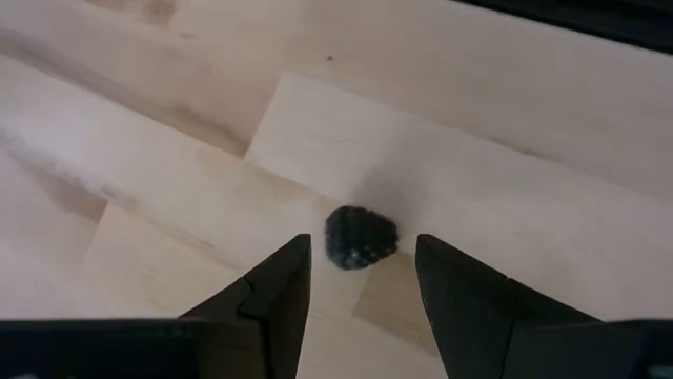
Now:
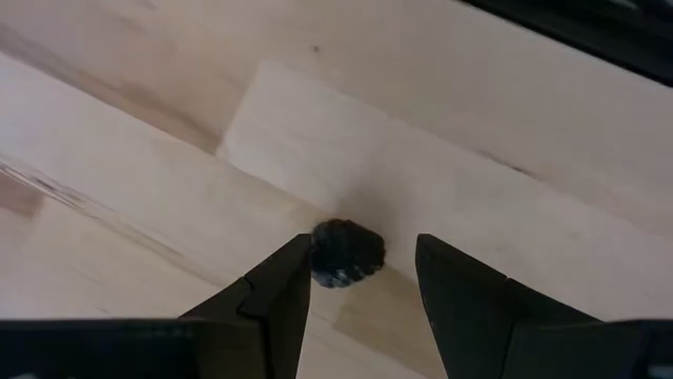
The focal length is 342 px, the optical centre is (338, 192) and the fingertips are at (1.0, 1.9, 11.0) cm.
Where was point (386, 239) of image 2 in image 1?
[398, 225]
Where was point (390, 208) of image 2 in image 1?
[403, 196]
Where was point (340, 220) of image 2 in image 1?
[354, 208]
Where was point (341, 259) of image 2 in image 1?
[354, 242]
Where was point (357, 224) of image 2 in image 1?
[369, 209]
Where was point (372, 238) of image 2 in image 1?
[385, 224]
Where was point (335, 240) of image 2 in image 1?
[349, 225]
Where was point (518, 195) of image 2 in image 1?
[534, 178]
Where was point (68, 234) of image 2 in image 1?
[126, 234]
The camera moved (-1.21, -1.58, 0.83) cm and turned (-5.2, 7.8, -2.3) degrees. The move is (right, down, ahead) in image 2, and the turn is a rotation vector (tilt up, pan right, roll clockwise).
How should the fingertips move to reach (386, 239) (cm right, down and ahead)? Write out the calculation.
In image 1: (398, 225)
Lens distortion: small
Without the rotation = (398, 225) rotated by (5.2, -7.8, 2.3) degrees = (350, 195)
Disparity in y = 195 − 239 = -44 px
Pixels from centre = 195 − 192 = 3 px
Depth = (focal length × move down − pixels from centre × move ahead) / disparity = (342 × (-1.58) − 3 × 0.83) / (-44) = (-540.36 − 2.49) / (-44) = -542.85 / (-44) = 12.3 cm
Right of the camera = (x − centre x) × depth / focal length = (386 − 338) × 12.3 / 342 = 1.7 cm
Down from the camera = (y − centre y) × depth / focal length = (239 − 192) × 12.3 / 342 = 1.7 cm
Offset = (right, down, depth) − fingertips = (1.7, 1.7, 12.3) − (1.0, 1.9, 11.0) = (0.7, -0.2, 1.3) cm
If I closed now, would that point be between the fingertips? maybe
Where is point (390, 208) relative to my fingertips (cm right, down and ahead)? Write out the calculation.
In image 1: (403, 196)
Lens distortion: small
Without the rotation = (403, 196) rotated by (5.2, -7.8, 2.3) degrees = (356, 167)
Disparity in y = 167 − 208 = -41 px
Pixels from centre = 167 − 192 = -25 px
Depth = (focal length × move down − pixels from centre × move ahead) / disparity = (342 × (-1.58) − (-25) × 0.83) / (-41) = (-540.36 − (-20.75)) / (-41) = -519.61 / (-41) = 12.7 cm
Right of the camera = (x − centre x) × depth / focal length = (390 − 338) × 12.7 / 342 = 1.9 cm
Down from the camera = (y − centre y) × depth / focal length = (208 − 192) × 12.7 / 342 = 0.6 cm
Offset = (right, down, depth) − fingertips = (1.9, 0.6, 12.7) − (1.0, 1.9, 11.0) = (0.9, -1.3, 1.7) cm
If I closed now, would that point be between the fingertips? no
